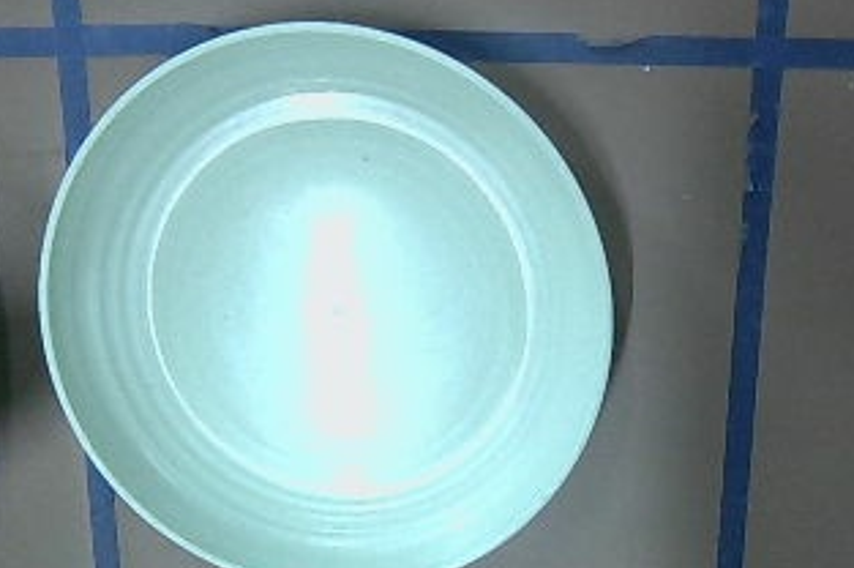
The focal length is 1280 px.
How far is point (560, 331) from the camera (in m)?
0.443
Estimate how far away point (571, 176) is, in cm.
41.7
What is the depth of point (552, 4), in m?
0.427
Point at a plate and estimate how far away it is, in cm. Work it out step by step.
Location: (328, 282)
Endpoints: (39, 307), (609, 307)
Apparent span = 609 - 39 = 570 px
True span ~ 19.5 cm
Depth = focal length * true span / apparent span = 1280 * 19.5 / 570 = 43.8 cm
